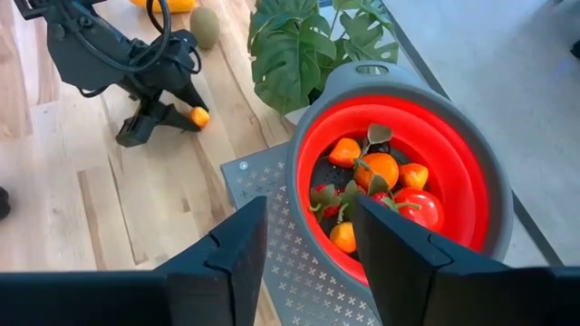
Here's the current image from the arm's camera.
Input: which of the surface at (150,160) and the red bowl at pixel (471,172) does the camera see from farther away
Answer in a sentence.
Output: Between the surface at (150,160) and the red bowl at pixel (471,172), the one lying at greater depth is the surface at (150,160).
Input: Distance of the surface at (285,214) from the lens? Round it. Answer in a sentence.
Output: The scene depth at the surface at (285,214) is 0.30 metres.
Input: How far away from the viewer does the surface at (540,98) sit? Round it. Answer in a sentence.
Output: The surface at (540,98) sits 1.83 metres from the camera.
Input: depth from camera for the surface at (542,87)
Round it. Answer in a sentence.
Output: From the viewpoint of this photo, the surface at (542,87) is 1.87 metres away.
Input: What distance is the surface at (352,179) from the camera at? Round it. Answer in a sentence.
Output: From the look of it, the surface at (352,179) is 0.31 metres from the camera.
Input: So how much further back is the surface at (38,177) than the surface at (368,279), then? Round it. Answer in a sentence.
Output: Taking the surface at (368,279) as the reference, the surface at (38,177) is farther away by 0.32 metres.
